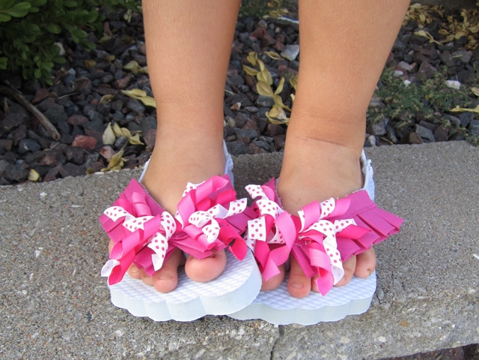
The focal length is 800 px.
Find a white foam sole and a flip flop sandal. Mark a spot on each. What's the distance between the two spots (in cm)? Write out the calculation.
White foam sole: pixel (192, 293), depth ≈ 41.7 cm
Flip flop sandal: pixel (188, 235), depth ≈ 42.6 cm
Gap in the image plane ≈ 3.0 cm
Depth gap = 42.6 - 41.7 = 0.9 cm
Total distance = sqrt(gap in the image plane^2 + depth gap^2) = sqrt(3.0^2 + 0.9^2) = 3.1 cm
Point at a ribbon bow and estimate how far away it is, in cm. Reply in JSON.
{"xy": [136, 232], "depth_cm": 42.3}
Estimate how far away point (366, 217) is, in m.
0.449
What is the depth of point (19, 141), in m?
0.616
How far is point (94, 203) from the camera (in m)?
0.524
